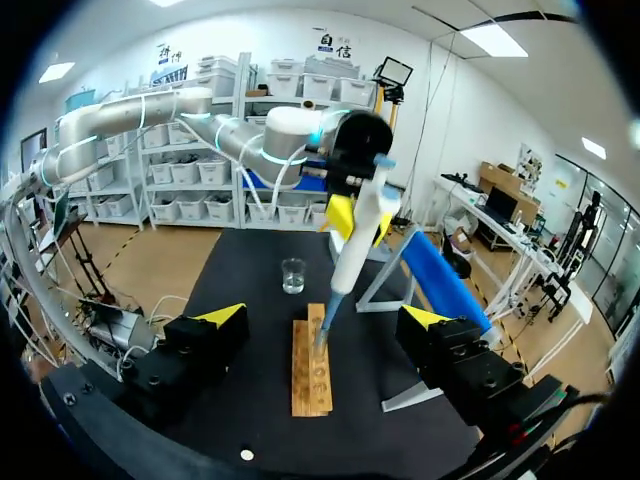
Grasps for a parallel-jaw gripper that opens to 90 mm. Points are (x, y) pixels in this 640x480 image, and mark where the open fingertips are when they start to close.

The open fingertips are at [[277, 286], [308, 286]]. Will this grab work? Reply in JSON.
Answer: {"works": false, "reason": "slips"}

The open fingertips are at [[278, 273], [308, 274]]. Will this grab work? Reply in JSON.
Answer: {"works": true}

